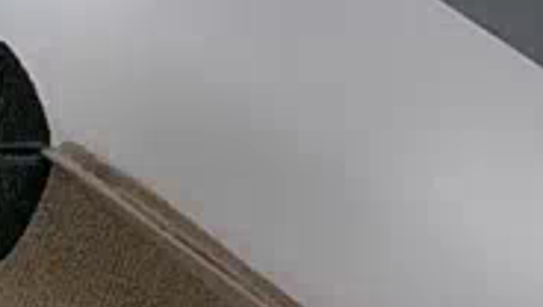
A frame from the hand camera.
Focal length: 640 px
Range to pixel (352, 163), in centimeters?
About 30.5cm.
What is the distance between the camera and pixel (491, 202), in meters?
About 0.328m.
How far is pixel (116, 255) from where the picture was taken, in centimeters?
About 24.9cm.
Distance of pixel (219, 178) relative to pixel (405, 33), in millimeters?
About 139mm.
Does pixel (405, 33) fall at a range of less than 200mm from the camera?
No.
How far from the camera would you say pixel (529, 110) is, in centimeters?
About 36.0cm.
